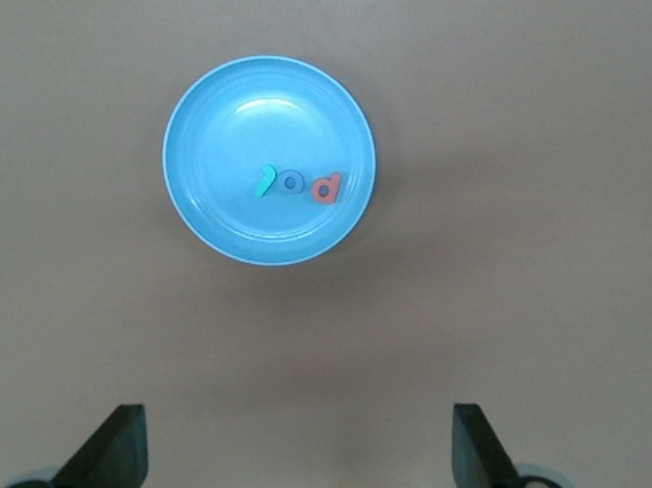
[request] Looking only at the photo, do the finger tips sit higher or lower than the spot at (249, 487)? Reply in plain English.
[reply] The finger tips are higher in the photo.
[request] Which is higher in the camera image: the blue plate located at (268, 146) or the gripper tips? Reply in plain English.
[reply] The blue plate located at (268, 146) is higher in the camera image.
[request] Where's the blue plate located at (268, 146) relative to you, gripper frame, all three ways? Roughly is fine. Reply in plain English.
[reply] Relative to the gripper's fingertips, the blue plate is positioned 5 cm to the left, 10 cm up and 35 cm forward.
